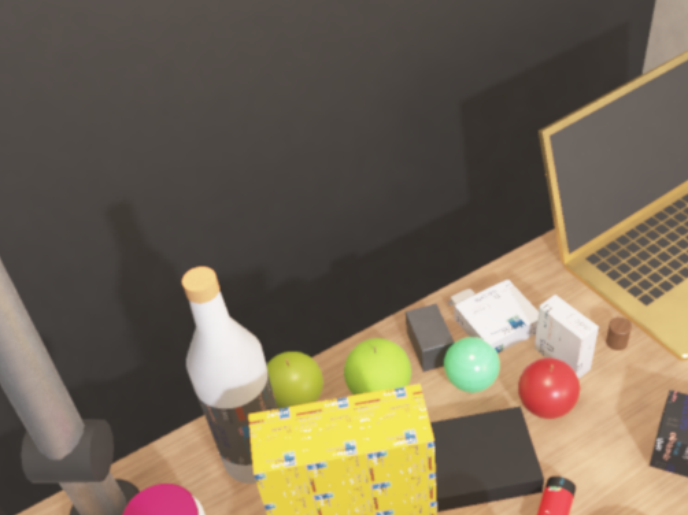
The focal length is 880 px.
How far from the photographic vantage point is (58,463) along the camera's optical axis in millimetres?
847

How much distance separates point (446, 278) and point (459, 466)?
0.748 metres

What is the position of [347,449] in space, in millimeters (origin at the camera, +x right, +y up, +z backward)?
(3, -167, -760)

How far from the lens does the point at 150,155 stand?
1165 millimetres

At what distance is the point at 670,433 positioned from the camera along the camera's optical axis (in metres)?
0.920

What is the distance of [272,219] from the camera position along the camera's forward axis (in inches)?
52.97

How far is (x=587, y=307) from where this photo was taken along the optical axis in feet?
3.726

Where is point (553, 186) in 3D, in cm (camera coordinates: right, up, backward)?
(26.8, 9.1, -112.5)

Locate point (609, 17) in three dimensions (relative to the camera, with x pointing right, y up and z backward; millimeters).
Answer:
(443, 402, -1476)

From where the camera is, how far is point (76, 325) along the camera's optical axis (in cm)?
126.8

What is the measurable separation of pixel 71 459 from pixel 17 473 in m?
0.605

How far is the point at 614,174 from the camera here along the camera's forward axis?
1175 mm

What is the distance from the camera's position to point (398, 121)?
1361mm

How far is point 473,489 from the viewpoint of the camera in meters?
0.933
